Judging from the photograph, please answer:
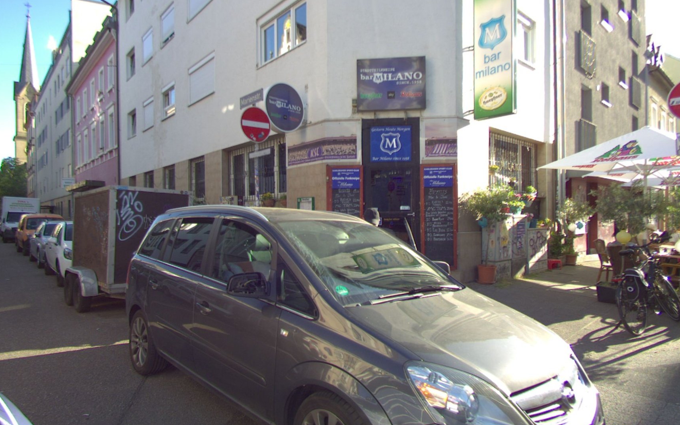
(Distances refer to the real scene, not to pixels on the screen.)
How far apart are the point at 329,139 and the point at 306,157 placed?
0.76 m

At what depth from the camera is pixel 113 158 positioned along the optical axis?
797 inches

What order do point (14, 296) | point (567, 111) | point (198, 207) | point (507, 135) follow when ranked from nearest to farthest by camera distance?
point (198, 207) < point (14, 296) < point (507, 135) < point (567, 111)

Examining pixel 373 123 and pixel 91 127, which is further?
pixel 91 127

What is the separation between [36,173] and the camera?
49702mm

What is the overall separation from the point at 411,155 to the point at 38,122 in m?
55.2

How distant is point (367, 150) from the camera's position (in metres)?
8.05

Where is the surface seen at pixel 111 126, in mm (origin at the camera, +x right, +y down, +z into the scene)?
(-12713, -4655, 21590)

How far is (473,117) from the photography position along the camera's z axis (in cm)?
844

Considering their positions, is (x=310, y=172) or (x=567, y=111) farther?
(x=567, y=111)

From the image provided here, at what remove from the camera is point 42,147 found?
145 feet

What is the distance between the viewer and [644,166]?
394 inches

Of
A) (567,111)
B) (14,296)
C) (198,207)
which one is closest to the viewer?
(198,207)

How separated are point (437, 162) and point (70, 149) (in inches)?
1301

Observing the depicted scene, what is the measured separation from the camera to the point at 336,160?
8063 mm

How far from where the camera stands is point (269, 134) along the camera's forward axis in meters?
6.89

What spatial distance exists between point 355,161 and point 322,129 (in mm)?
932

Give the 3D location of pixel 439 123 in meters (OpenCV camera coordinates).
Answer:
(1.97, -1.71, 7.97)

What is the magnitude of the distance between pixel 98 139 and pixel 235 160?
16339 millimetres

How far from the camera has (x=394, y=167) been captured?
26.5 ft

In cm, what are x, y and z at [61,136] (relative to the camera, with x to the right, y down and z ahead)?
(-2440, -651, 3384)

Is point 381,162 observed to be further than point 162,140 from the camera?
No

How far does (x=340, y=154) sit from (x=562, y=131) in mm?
7547
